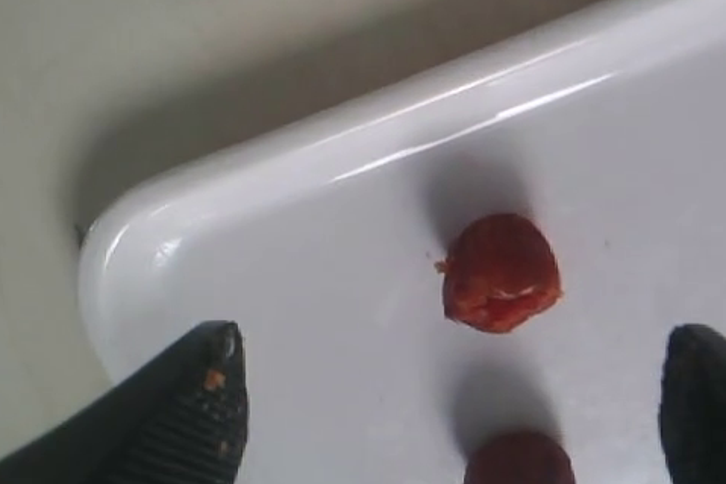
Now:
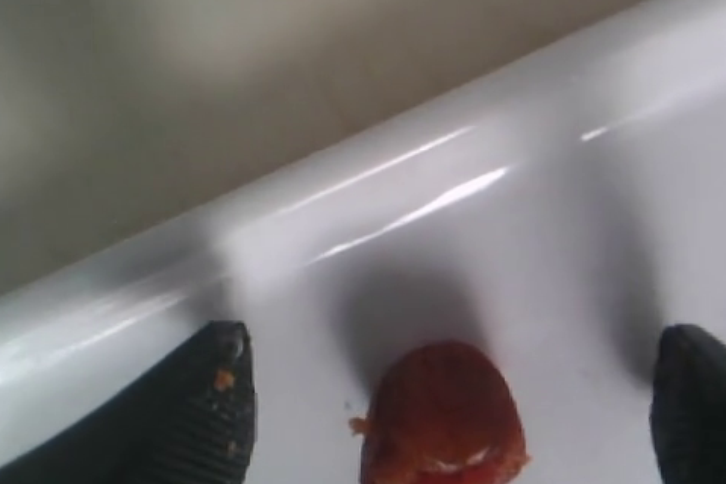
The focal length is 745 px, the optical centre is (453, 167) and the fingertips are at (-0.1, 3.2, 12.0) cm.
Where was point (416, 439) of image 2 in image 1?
[484, 276]
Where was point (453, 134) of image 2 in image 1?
[512, 68]
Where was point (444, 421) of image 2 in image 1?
[505, 265]
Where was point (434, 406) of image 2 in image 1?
[498, 256]
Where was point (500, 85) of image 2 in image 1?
[553, 33]
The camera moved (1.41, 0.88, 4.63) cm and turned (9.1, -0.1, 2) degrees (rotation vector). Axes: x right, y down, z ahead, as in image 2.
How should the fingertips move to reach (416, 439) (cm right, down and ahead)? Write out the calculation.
Same point in image 1: (484, 276)
Lens distortion: small
With the camera's turn undone = (484, 276) rotated by (-9.1, 0.1, -2) degrees = (493, 400)
Shift in x = 493 − 416 = 77 px
Pixels from centre = 493 − 453 = 40 px
Depth = (focal length × move right − pixels from centre × move ahead) / shift = (745 × 1.41 − 40 × 4.63) / 77 = (1050.45 − 185.2) / 77 = 865.25 / 77 = 11.2 cm
Right of the camera = (x − centre x) × depth / focal length = (416 − 453) × 11.2 / 745 = -0.6 cm
Down from the camera = (y − centre y) × depth / focal length = (439 − 167) × 11.2 / 745 = 4.1 cm
Offset = (right, down, depth) − fingertips = (-0.6, 4.1, 11.2) − (-0.1, 3.2, 12.0) = (-0.5, 0.9, -0.8) cm
Is that point where the fingertips would close? yes
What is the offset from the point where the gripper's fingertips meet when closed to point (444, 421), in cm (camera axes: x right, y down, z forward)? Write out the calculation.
Same point in image 1: (505, 265)
Lens distortion: small
With the camera's turn undone = (505, 265) rotated by (-9.1, 0.1, -2) degrees = (514, 387)
Shift in x = 514 − 444 = 70 px
Pixels from centre = 514 − 453 = 61 px
Depth = (focal length × move right − pixels from centre × move ahead) / shift = (745 × 1.41 − 61 × 4.63) / 70 = (1050.45 − 282.43) / 70 = 768.02 / 70 = 11.0 cm
Right of the camera = (x − centre x) × depth / focal length = (444 − 453) × 11.0 / 745 = -0.1 cm
Down from the camera = (y − centre y) × depth / focal length = (421 − 167) × 11.0 / 745 = 3.8 cm
Offset = (right, down, depth) − fingertips = (-0.1, 3.8, 11.0) − (-0.1, 3.2, 12.0) = (0.0, 0.6, -1.0) cm
Is that point where the fingertips would close? yes
